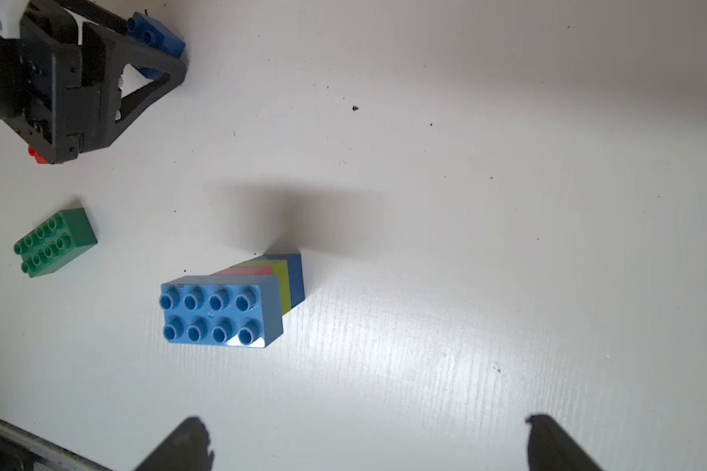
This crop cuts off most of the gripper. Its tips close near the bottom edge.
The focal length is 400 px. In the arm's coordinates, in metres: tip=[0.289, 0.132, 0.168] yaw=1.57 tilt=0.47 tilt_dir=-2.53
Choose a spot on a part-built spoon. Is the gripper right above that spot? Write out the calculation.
Part-built spoon: at (227, 303)
Going straight down, the gripper lands at: (433, 285)
Error right in the image ~ -0.098 m
Error up in the image ~ 0.001 m
Image right, in the arm's axes = (cos(yaw), sin(yaw)) = (cos(1.57), sin(1.57)) = (0.001, 1.000)
Image up, in the arm's axes = (-sin(yaw), cos(yaw)) = (-1.000, 0.001)
Move = error right * image right + error up * image up = -0.098 * (0.001, 1.000) + 0.001 * (-1.000, 0.001) = (-0.001, -0.098) m
New position = tip + move = (0.289, 0.132) + (-0.001, -0.098) = (0.288, 0.034) m
Length of the move = sqrt((-0.001)**2 + (-0.098)**2) = 0.098 m
Lined up (within 0.02 m)? 0.098 >= 0.02, so no
